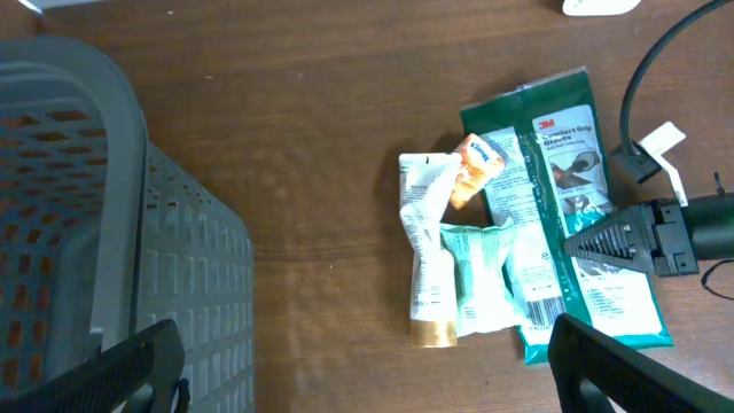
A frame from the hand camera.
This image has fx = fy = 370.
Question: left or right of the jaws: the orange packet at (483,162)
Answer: Right, no doubt.

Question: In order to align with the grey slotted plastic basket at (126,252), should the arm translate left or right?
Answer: Left!

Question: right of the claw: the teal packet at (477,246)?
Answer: Yes.

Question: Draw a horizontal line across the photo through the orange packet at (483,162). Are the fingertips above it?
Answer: No.

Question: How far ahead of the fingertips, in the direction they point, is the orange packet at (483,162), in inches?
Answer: Around 13.0 in forward.

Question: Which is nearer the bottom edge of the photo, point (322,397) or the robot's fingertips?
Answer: Point (322,397) is nearer the bottom of the photo than the robot's fingertips.

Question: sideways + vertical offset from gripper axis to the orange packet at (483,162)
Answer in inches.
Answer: The gripper should go 5.1 in right and 2.7 in down.

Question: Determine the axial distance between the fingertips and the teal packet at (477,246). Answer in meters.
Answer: 0.256 m more.

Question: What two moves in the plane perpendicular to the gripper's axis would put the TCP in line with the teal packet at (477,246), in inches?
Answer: The sideways and vertical offset from the gripper's axis to the teal packet at (477,246) is 4.4 in right and 5.2 in down.

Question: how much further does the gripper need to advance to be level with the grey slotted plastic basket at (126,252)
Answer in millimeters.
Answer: The grey slotted plastic basket at (126,252): 68 mm.

